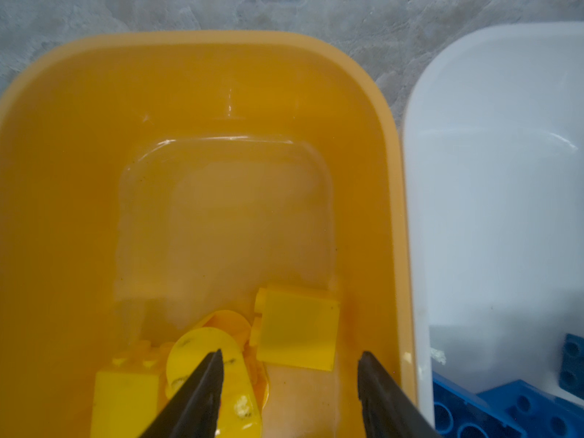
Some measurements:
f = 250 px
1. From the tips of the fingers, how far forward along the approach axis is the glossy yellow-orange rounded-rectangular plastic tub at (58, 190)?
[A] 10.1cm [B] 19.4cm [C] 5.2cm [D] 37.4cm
[C] 5.2cm
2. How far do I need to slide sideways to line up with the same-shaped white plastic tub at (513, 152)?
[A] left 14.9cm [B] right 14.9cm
[B] right 14.9cm
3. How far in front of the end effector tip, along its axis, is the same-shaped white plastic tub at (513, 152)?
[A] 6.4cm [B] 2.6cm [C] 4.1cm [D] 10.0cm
[D] 10.0cm
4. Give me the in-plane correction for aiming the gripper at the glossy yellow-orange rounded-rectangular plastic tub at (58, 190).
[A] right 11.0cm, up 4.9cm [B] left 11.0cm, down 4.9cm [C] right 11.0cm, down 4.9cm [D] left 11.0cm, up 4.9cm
[D] left 11.0cm, up 4.9cm
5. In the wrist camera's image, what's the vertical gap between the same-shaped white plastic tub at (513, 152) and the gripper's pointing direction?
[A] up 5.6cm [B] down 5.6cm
[A] up 5.6cm
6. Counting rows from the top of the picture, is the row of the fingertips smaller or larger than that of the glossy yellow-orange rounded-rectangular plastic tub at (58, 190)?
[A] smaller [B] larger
[B] larger
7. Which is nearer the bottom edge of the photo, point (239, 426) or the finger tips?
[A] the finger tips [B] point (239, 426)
[B] point (239, 426)
